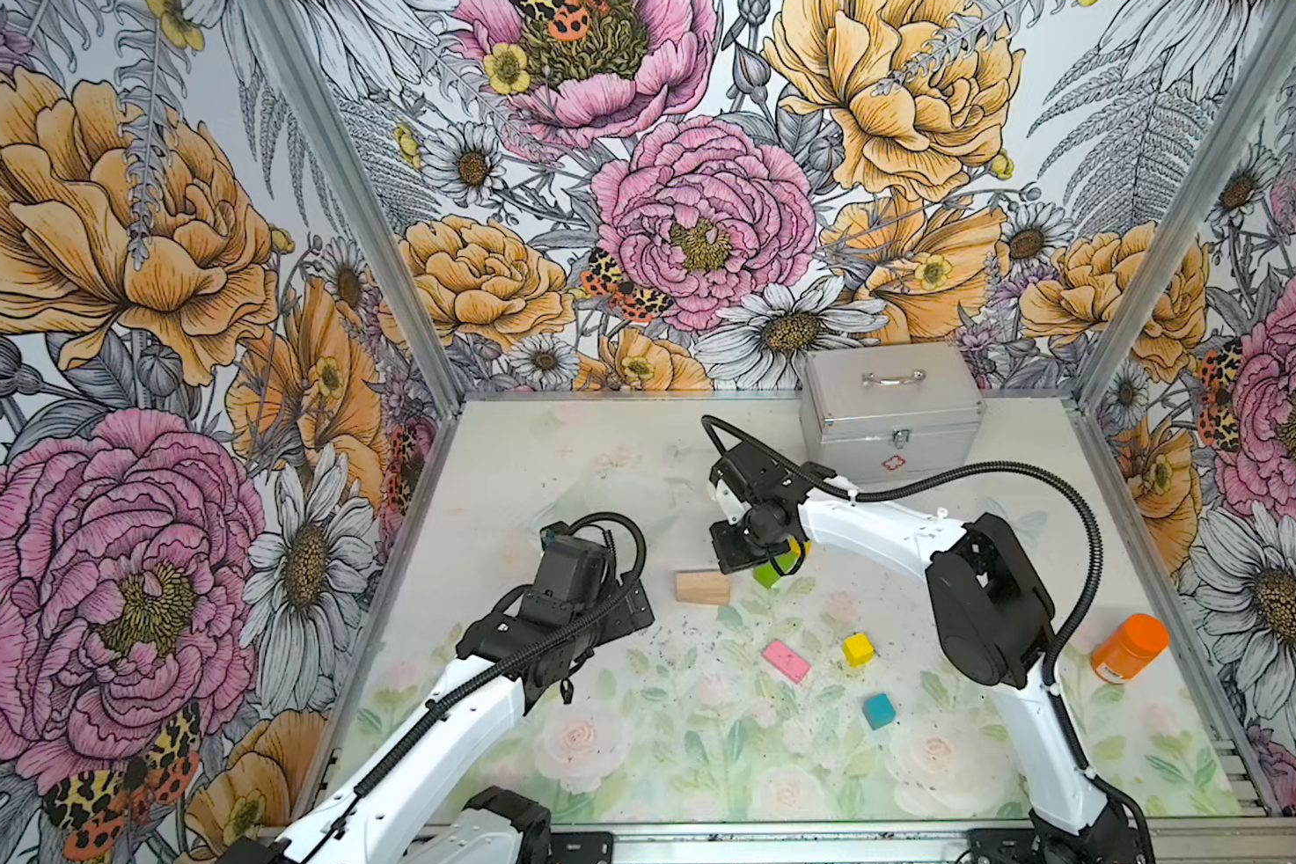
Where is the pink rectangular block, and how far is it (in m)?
(794, 667), 0.906 m
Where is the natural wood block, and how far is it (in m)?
(688, 586), 0.949 m
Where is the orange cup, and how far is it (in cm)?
(1129, 649), 83.1 cm
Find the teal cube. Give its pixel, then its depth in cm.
(879, 709), 86.8 cm
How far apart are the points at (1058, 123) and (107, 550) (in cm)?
117.2
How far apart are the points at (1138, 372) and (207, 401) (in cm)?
130.8
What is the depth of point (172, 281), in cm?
65.9
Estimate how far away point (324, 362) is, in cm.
90.7
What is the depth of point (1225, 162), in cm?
90.9
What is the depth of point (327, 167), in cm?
89.9
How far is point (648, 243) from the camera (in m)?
1.037
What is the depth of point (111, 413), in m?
0.597
